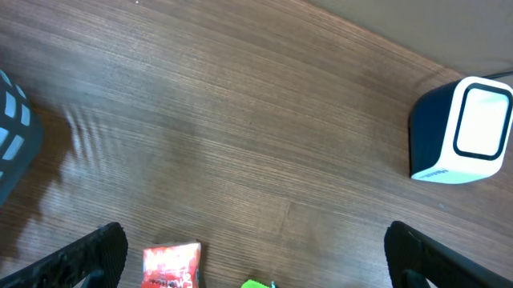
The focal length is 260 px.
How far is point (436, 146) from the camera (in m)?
0.30
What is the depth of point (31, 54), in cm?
28.1
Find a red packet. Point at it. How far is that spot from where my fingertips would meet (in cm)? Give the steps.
Where the fingertips would meet: pixel (254, 236), depth ≈ 9.5 cm
Red packet: pixel (171, 260), depth ≈ 23.7 cm
Ahead = object depth - fingertip depth = 23.7 - 9.5 = 14.2 cm
Right of the fingertips ≈ -7.7 cm
Down from the fingertips ≈ 7.3 cm
Distance = √(ahead² + right² + down²) = √(14.2² + (-7.7)² + 7.3²) = 17.7 cm
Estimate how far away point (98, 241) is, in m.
0.08
